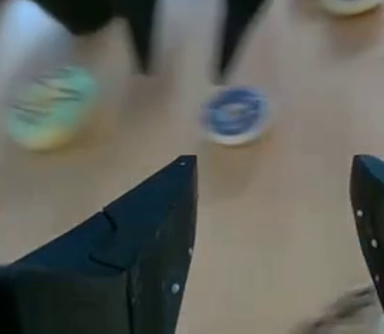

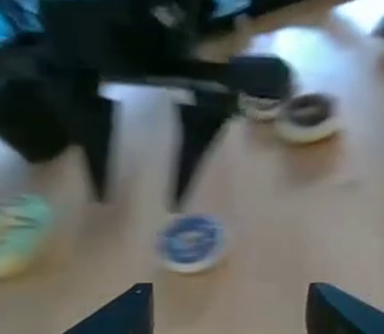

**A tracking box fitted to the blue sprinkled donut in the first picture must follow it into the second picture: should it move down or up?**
down

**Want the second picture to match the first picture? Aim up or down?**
down

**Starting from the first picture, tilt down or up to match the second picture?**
up

